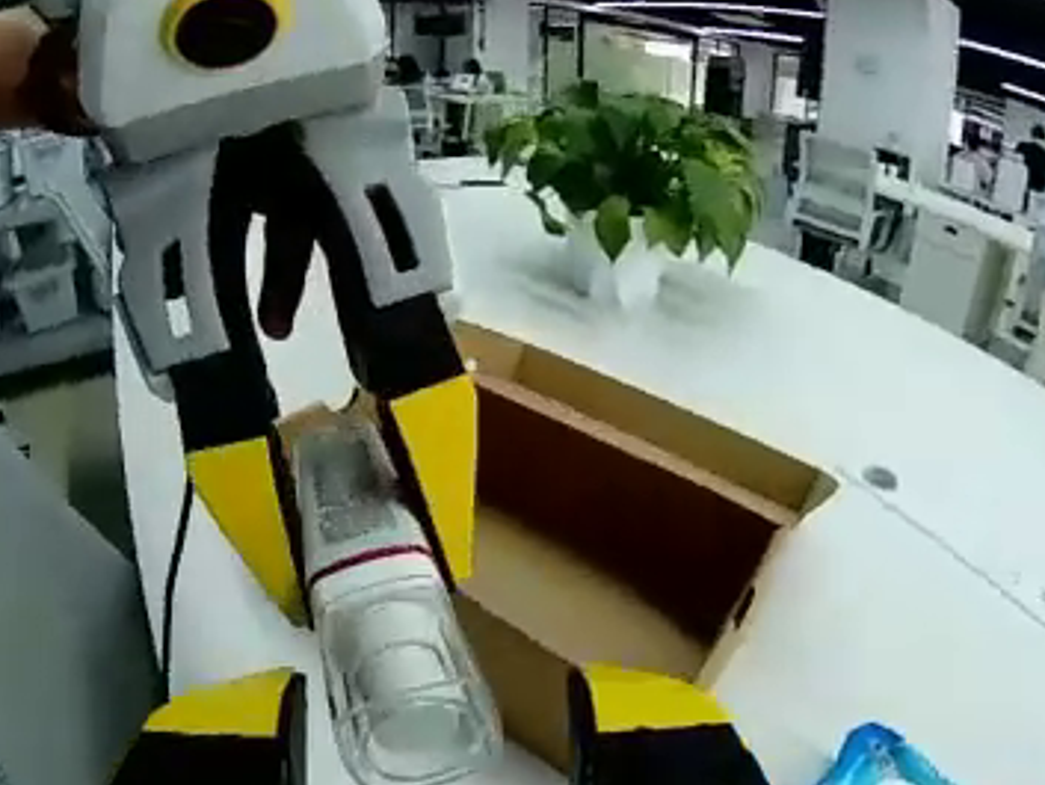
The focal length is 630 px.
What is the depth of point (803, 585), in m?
0.38
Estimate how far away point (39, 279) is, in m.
2.17
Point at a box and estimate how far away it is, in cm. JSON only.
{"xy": [632, 516], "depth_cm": 38.6}
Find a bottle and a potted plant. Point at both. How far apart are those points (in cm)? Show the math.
Bottle: pixel (415, 715), depth ≈ 9.1 cm
Potted plant: pixel (632, 176), depth ≈ 69.3 cm
Gap in the image plane ≈ 40.1 cm
Depth gap = 69.3 − 9.1 = 60.2 cm
Straight-line distance = √(gap in the image plane² + depth gap²) = √(40.1² + 60.2²) = 72.3 cm
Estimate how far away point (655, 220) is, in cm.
68.4
